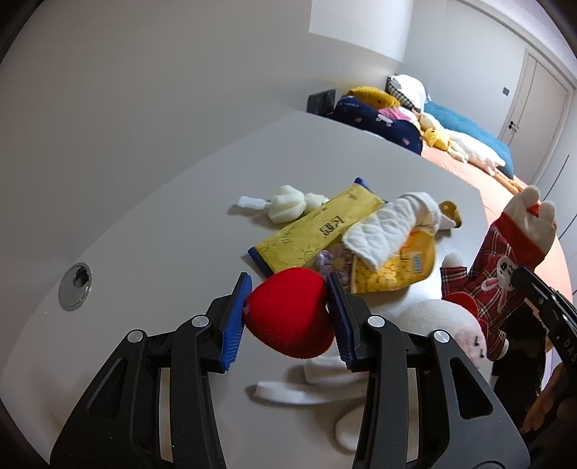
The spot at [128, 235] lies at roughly 22 cm from the camera.
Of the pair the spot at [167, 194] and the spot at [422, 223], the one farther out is the spot at [167, 194].
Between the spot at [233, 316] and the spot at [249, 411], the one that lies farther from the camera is the spot at [249, 411].
